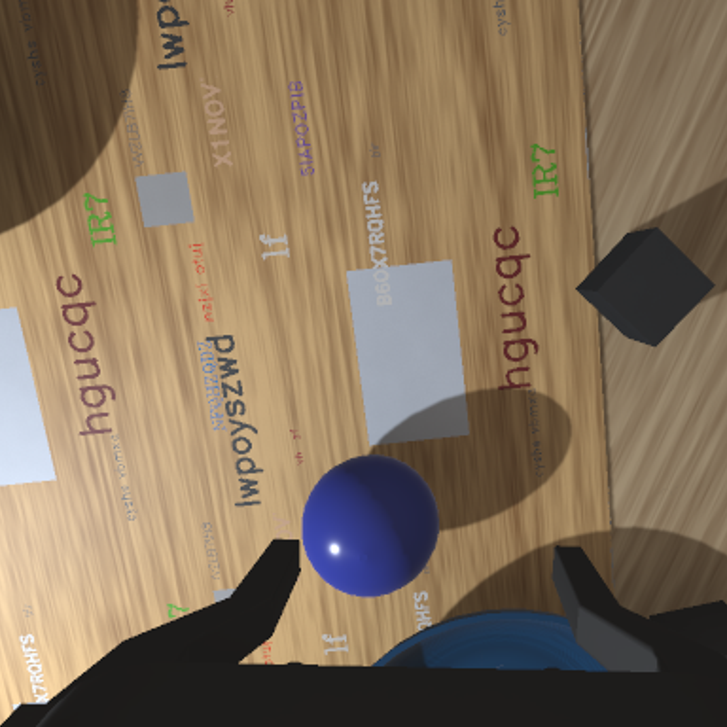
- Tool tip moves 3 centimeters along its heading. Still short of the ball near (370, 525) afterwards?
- Yes.
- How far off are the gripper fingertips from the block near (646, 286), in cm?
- Approx. 14 centimeters.
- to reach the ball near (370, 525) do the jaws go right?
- No.
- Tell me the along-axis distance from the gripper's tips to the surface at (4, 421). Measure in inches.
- Approx. 5 inches.
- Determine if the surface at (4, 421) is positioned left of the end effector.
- Yes.
